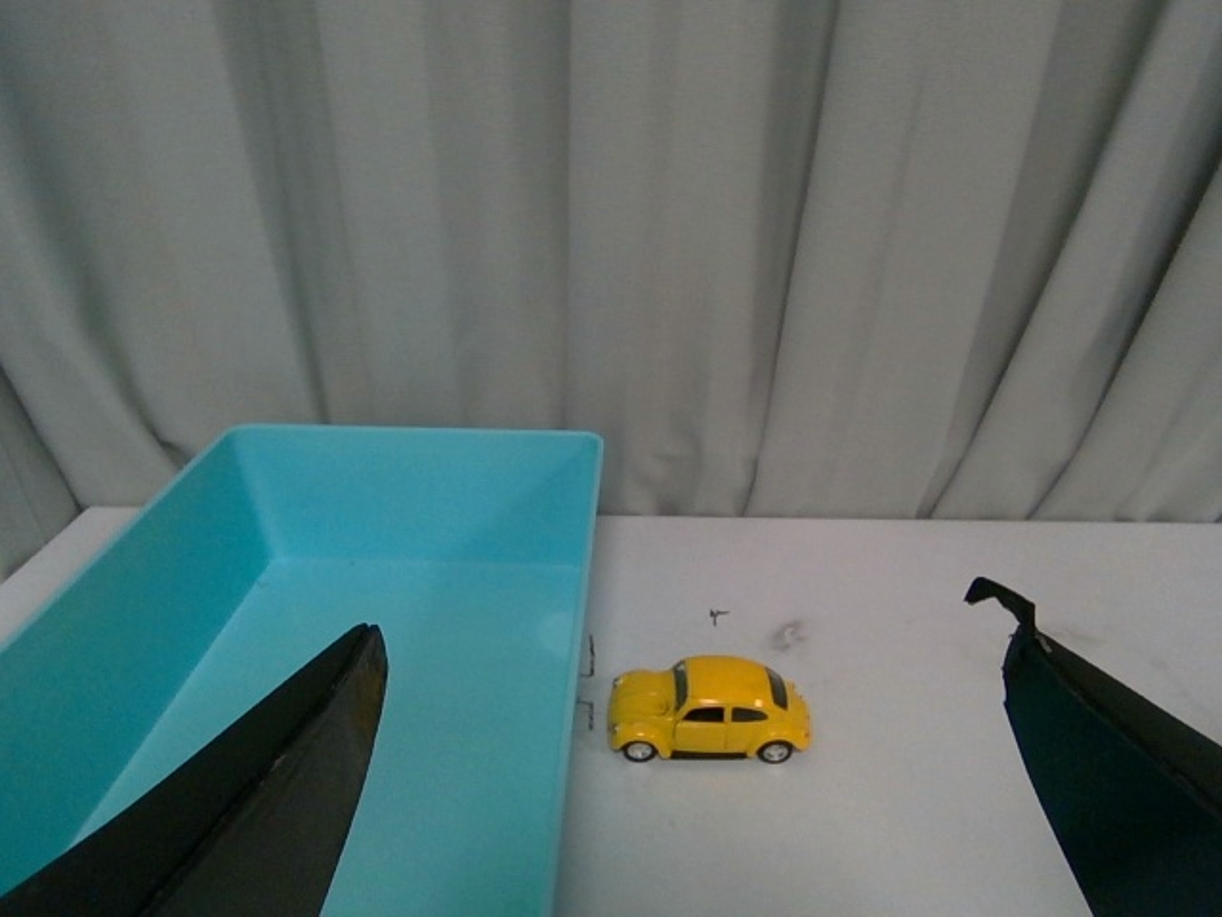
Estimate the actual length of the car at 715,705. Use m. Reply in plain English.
In real life, the car at 715,705 is about 0.101 m long.
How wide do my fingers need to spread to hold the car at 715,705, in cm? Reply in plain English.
The car at 715,705 measures 4.9 cm across.
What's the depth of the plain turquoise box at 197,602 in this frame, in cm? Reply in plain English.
In this image, the depth of the plain turquoise box at 197,602 is roughly 44.1 cm.
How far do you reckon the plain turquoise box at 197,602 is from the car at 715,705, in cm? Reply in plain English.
The distance of the plain turquoise box at 197,602 from the car at 715,705 is about 30.2 cm.
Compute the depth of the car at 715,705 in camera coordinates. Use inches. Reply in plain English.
In camera coordinates, the car at 715,705 has a depth of 14.7 in.
